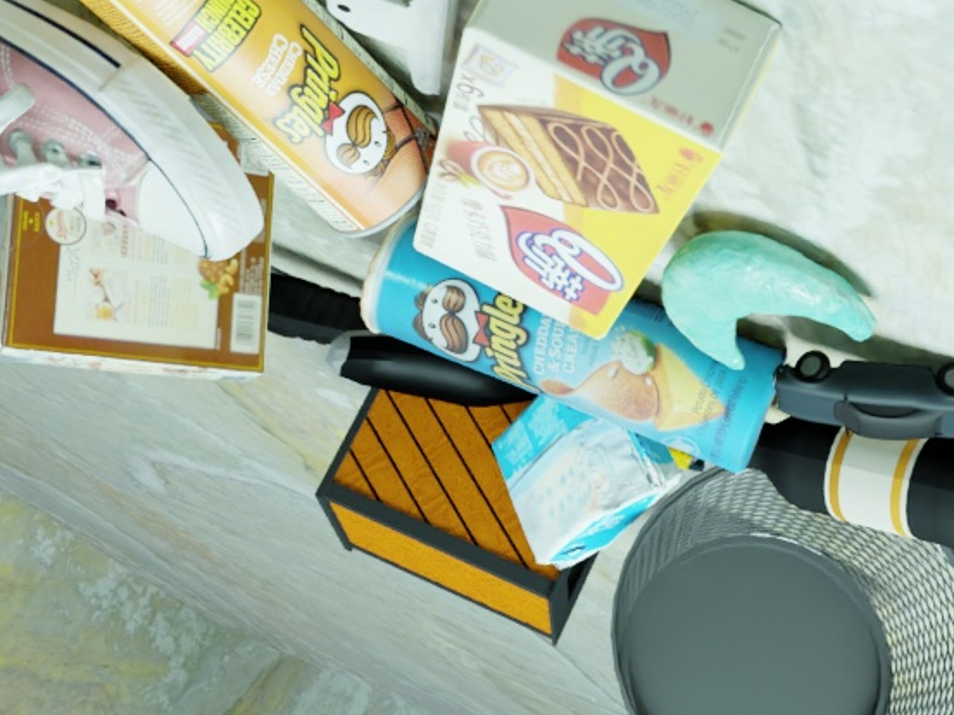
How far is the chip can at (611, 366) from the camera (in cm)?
87.8
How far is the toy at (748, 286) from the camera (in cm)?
76.8
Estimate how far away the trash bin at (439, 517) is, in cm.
110.9
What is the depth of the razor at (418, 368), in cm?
95.5
